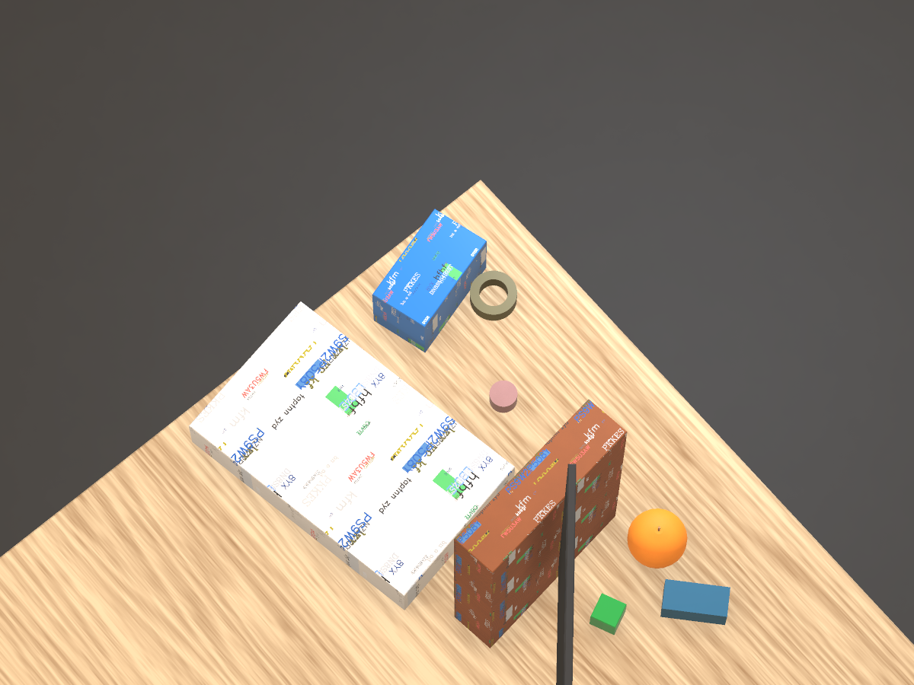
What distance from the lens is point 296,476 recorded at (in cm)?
368.1

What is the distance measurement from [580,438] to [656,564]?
267 mm

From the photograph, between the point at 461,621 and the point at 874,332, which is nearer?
the point at 461,621

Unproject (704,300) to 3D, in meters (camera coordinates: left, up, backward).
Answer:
(-0.328, 0.056, -4.526)

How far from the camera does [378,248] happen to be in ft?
14.934

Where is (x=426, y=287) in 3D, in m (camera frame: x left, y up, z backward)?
(0.034, 0.060, -3.730)

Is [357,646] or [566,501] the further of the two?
[357,646]

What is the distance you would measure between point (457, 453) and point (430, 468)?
3.4 cm

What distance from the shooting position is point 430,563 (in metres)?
3.647

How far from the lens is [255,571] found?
3.701 meters

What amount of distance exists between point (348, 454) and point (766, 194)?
108.4 cm

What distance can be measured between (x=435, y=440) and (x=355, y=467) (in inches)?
3.61

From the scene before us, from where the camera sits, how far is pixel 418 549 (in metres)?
3.652

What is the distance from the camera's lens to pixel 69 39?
183.46 inches

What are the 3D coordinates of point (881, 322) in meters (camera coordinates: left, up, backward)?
(-0.561, 0.027, -4.515)

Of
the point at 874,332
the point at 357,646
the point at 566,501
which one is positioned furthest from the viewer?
the point at 874,332

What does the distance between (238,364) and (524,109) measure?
528 mm

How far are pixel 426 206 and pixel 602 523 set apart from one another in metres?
0.978

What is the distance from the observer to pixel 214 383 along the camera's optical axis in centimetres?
448.4

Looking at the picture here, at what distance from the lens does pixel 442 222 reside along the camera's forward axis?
12.326ft

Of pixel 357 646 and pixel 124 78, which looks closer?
pixel 357 646

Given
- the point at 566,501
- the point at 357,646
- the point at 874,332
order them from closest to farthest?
the point at 566,501
the point at 357,646
the point at 874,332

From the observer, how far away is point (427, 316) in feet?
12.199
